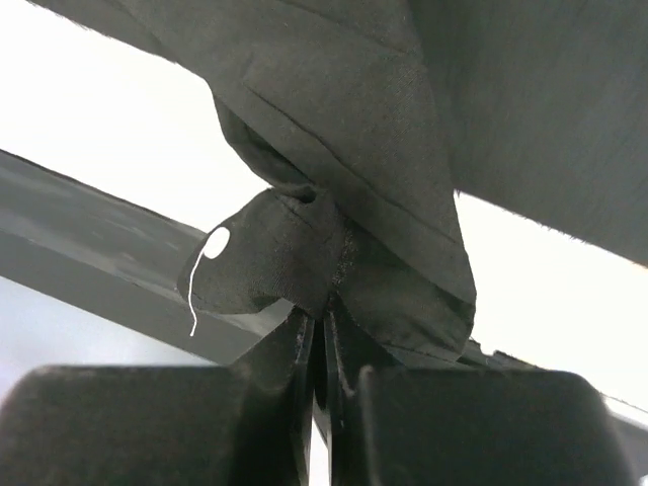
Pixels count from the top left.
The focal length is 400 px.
- the spot at x=31, y=188 ↔ the spot at x=513, y=305 distance (centimetres): 28
- the spot at x=21, y=272 camera range (centimetres): 29
- the spot at x=480, y=155 distance to camera (centimetres): 16
- the spot at x=31, y=188 camera range (centimetres): 24
- depth of the spot at x=614, y=292 (centimetres): 19
- the spot at x=513, y=305 z distance from camera (centimetres): 21
- more remote of the spot at x=307, y=309 and the spot at x=609, y=189: spot at x=609, y=189
